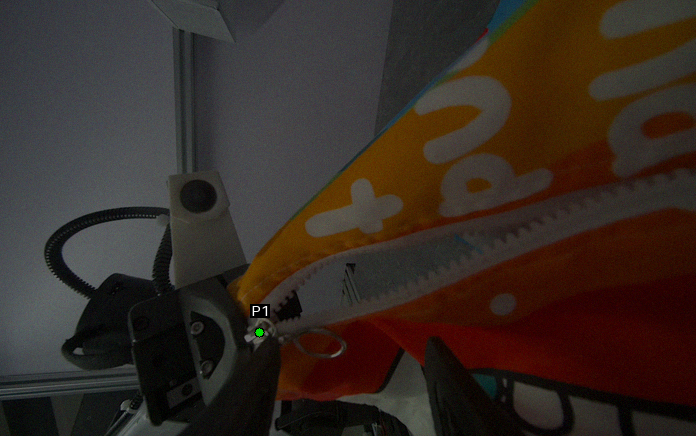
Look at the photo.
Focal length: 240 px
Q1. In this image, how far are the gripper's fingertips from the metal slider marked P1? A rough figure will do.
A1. 4 centimetres

